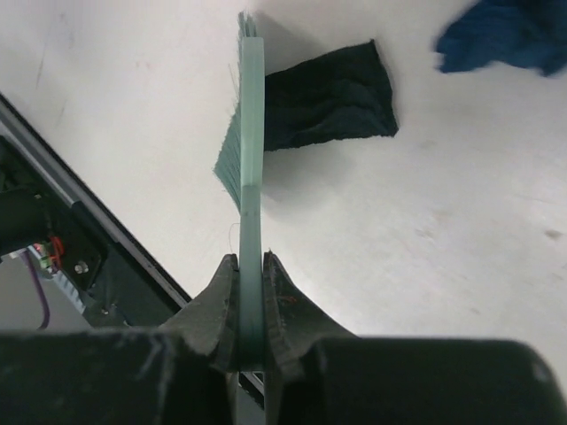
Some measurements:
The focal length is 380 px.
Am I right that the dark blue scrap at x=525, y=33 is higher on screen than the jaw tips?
yes
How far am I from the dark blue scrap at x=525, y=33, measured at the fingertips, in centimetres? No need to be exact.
16 centimetres
